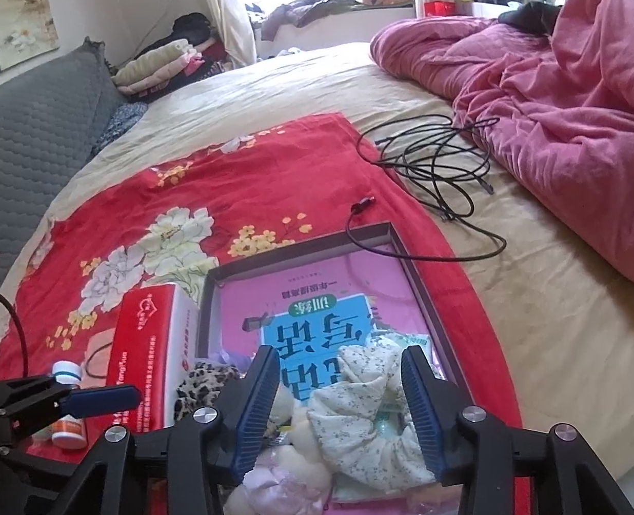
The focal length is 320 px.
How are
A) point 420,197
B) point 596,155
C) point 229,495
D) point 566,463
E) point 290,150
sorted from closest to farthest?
point 566,463 < point 229,495 < point 596,155 < point 420,197 < point 290,150

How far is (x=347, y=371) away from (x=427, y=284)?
149mm

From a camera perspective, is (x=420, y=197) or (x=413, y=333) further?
(x=420, y=197)

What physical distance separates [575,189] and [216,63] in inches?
80.33

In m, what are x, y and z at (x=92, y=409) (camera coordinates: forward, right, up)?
(0.147, -0.146, -0.093)

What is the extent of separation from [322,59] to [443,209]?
1.238 meters

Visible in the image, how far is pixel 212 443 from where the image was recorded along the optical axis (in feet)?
0.234

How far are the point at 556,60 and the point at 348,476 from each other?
63.7 centimetres

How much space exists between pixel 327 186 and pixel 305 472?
1.309 feet

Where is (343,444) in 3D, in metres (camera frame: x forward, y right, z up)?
(0.169, 0.014, -0.114)

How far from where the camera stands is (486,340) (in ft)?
0.807

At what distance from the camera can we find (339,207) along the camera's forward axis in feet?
1.446

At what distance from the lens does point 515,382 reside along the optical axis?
0.740 feet

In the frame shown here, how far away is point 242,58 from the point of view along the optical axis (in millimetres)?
1989

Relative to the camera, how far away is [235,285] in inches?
14.39

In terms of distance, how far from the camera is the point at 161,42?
1.806 meters

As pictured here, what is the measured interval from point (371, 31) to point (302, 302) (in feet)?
9.589

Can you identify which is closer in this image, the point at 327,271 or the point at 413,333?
the point at 413,333

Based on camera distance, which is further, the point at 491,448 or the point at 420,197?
the point at 420,197

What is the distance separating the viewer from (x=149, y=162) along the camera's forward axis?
77.7 centimetres

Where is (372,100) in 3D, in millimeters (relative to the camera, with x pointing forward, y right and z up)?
(738, 136, 406)

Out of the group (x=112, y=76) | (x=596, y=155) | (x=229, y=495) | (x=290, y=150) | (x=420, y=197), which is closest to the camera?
(x=229, y=495)

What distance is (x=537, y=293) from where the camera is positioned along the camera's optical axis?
278 millimetres
